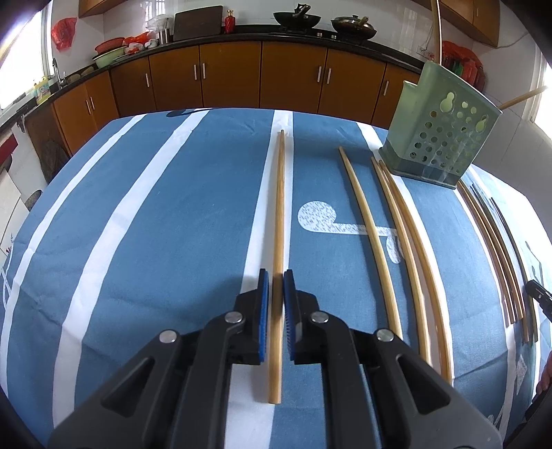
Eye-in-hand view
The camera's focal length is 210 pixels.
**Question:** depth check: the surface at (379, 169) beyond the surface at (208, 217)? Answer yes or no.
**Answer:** yes

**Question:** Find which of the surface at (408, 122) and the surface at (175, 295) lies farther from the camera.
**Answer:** the surface at (408, 122)

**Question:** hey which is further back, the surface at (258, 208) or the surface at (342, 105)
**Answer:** the surface at (342, 105)

